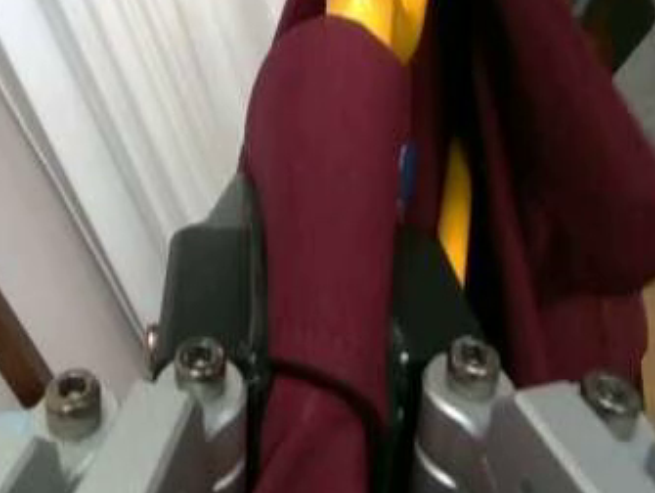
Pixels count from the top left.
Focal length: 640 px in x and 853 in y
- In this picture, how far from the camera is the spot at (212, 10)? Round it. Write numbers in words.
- forty inches
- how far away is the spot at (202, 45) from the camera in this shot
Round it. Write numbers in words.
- forty-one inches
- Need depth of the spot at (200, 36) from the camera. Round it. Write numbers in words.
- forty-one inches
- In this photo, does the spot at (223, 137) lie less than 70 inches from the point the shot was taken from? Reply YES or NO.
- YES
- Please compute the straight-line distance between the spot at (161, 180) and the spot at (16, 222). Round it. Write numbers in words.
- eleven inches
